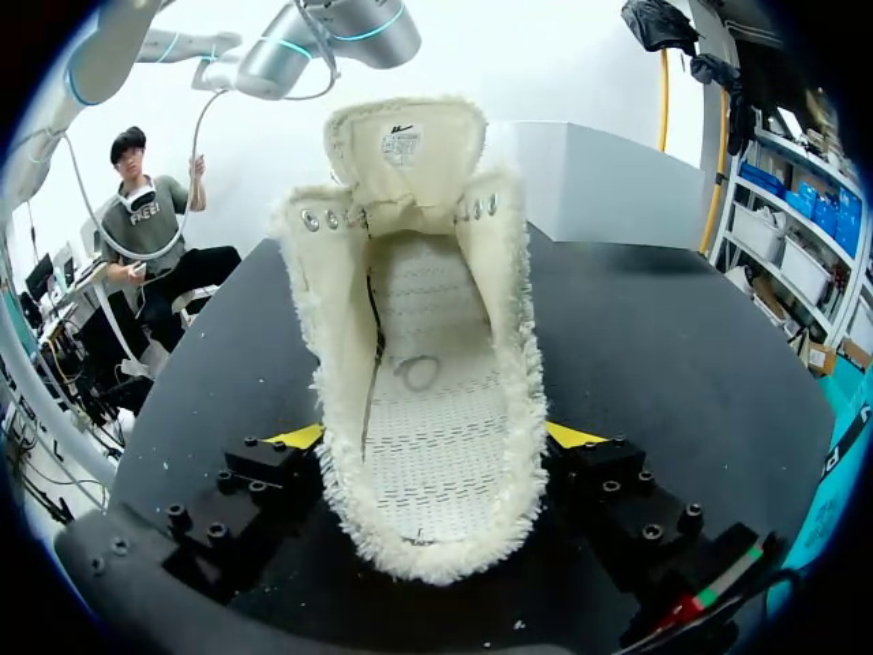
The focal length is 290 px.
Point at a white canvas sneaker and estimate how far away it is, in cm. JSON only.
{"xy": [426, 385], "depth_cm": 13.7}
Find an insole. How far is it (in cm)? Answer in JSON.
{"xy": [434, 435], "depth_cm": 11.5}
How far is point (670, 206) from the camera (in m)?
0.285
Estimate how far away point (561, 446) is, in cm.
7.9
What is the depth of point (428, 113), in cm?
13.4
